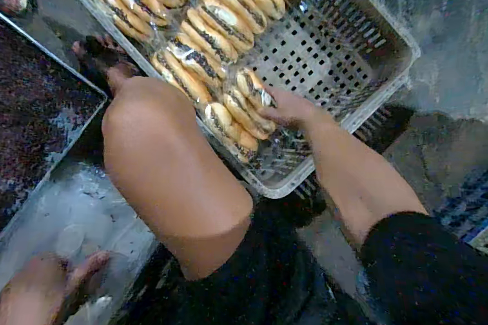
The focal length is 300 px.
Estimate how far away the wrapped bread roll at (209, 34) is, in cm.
64.4
